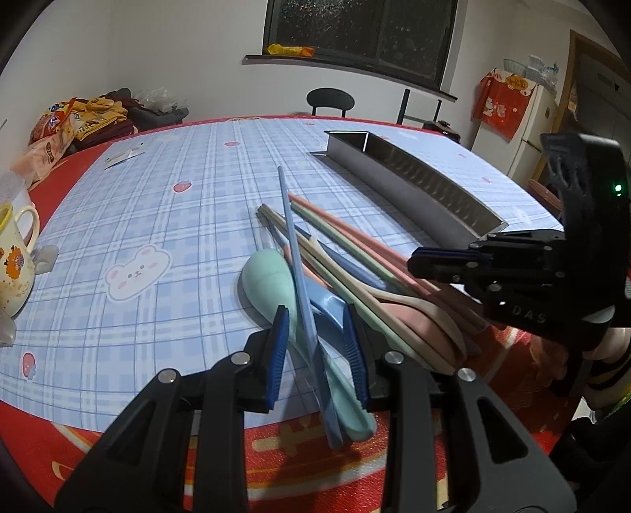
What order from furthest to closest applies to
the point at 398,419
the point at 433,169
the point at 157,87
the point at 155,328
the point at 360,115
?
the point at 360,115 > the point at 157,87 > the point at 433,169 > the point at 155,328 > the point at 398,419

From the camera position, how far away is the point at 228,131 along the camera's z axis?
43.6 centimetres

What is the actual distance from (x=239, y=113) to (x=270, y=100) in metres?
0.187

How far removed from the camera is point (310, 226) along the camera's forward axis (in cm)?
23.3

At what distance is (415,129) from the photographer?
2.309 feet

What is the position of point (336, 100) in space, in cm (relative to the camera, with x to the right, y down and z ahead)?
(10.4, -78.0, 105.9)

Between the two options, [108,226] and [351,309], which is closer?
[351,309]

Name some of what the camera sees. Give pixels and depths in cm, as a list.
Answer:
- table (118, 221): 20.5 cm

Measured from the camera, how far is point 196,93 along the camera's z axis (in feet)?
3.074

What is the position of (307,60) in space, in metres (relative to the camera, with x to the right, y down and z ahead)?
(-0.045, -1.035, 1.000)

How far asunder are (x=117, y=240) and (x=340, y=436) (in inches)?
9.96

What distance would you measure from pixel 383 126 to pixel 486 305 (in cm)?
67.0

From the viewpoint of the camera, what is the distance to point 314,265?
17.9cm

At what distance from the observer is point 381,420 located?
0.114m

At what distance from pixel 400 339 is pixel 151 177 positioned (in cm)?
35.7

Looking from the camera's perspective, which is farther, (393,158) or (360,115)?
(360,115)

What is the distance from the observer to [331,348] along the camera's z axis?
147 mm

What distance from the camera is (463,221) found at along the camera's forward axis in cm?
27.9
